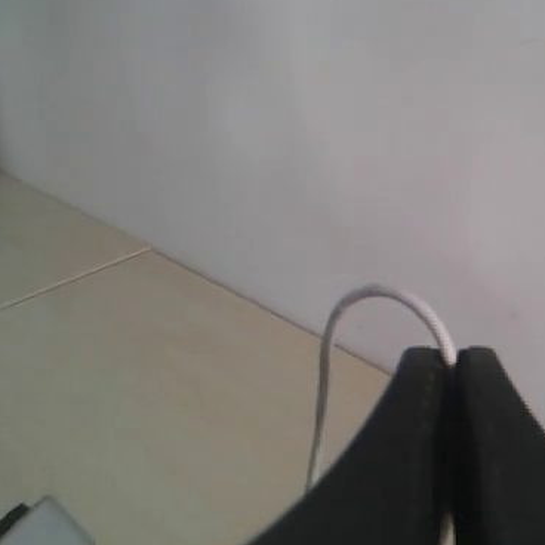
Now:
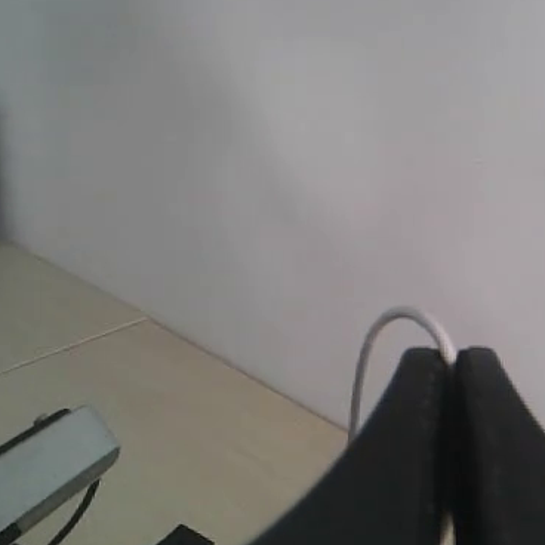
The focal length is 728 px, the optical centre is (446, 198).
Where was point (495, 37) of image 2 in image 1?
out of view
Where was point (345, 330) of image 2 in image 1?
[368, 253]
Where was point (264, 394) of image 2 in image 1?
[281, 326]
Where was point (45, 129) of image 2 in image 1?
[20, 42]
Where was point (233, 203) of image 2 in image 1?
[231, 113]
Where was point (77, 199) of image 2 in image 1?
[63, 119]
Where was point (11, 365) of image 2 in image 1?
[0, 303]
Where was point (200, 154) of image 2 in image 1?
[190, 57]
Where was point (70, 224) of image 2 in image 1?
[58, 148]
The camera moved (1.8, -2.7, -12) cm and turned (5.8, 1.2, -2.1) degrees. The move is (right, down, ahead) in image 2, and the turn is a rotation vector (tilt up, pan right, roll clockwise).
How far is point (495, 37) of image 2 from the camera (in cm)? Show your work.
Same point in image 1: out of view, so can't triangulate
Depth ≈ 62.2 cm
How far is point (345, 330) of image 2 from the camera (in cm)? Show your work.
Same point in image 1: (368, 253)
Lens distortion: small
Without the rotation = (368, 253) rotated by (-5.8, -1.2, 2.1) degrees = (348, 325)
Disparity in y = 325 − 330 = -5 px, too small to triangulate
Depth ≈ 83.2 cm
